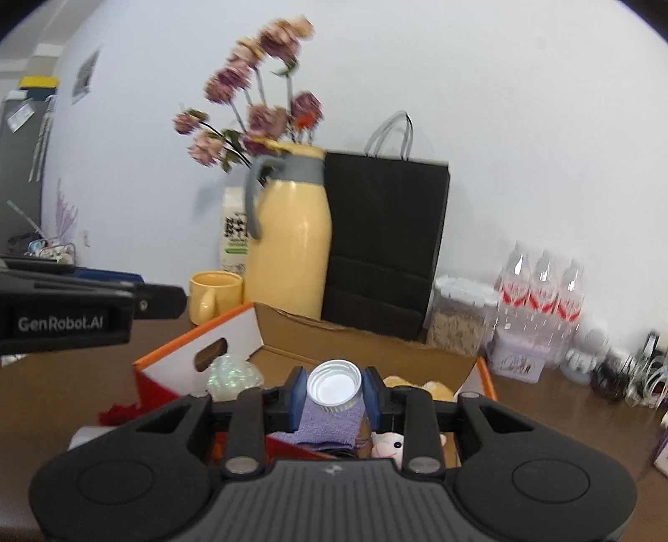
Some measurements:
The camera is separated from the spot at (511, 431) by 71 mm.
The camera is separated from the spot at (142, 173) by 925 mm.
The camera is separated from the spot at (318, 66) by 597 mm.
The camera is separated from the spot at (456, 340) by 499 mm.
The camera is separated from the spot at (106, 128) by 996 mm.
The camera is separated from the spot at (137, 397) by 295 mm.
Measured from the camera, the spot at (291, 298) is 487 mm away.
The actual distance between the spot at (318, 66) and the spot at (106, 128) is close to 1137 mm.
